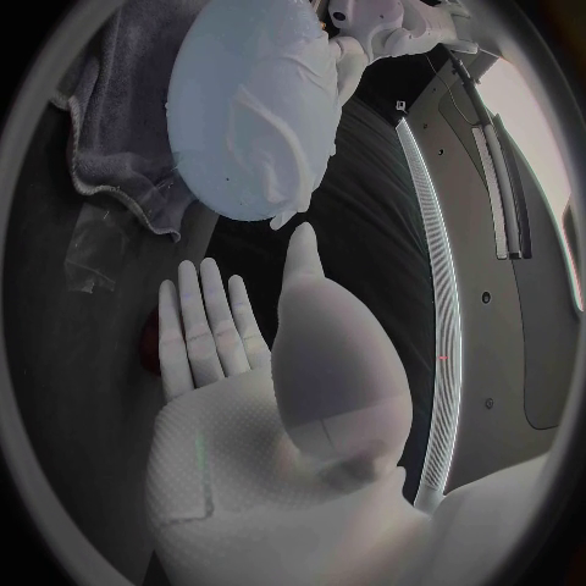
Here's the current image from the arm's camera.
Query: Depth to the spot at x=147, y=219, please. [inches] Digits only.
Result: 4.4
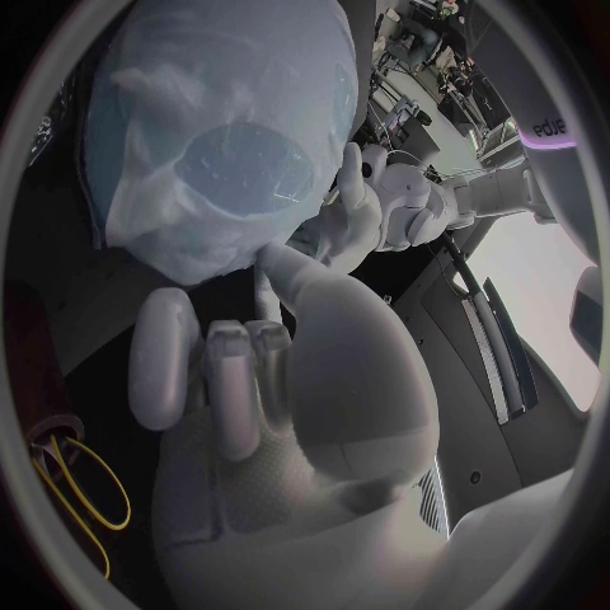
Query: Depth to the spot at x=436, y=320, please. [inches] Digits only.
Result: 59.9
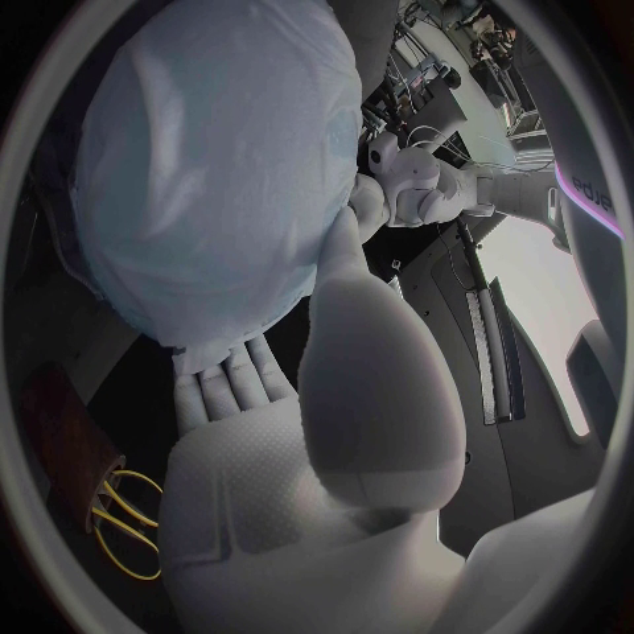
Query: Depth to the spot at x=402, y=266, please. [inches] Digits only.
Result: 99.0
